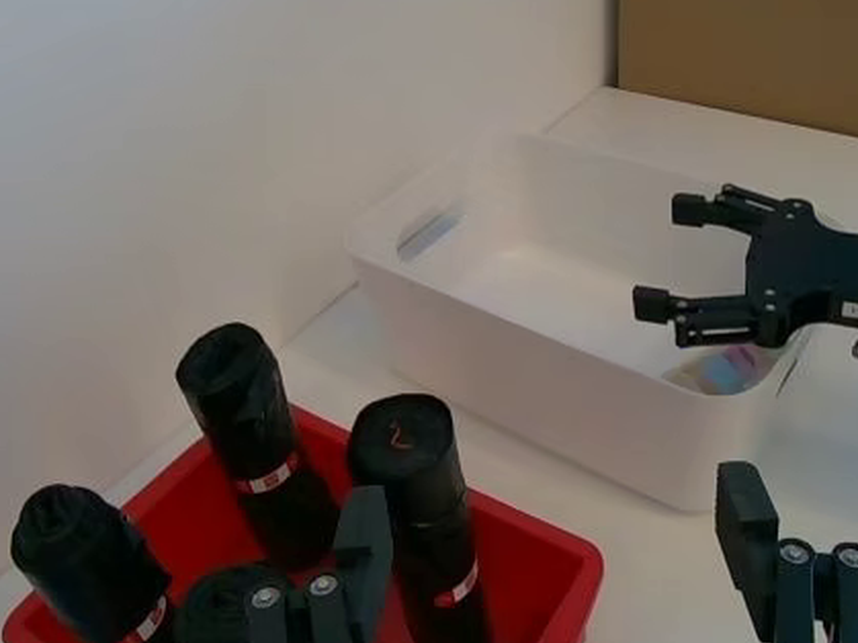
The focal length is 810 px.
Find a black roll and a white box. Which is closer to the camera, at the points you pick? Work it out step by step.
Black roll: pixel (76, 549), depth ≈ 31.6 cm
White box: pixel (500, 267), depth ≈ 68.8 cm
Comparison: 31.6 < 68.8
Closer: black roll
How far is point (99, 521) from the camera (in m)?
0.33
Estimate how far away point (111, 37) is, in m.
0.45
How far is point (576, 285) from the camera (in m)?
0.67
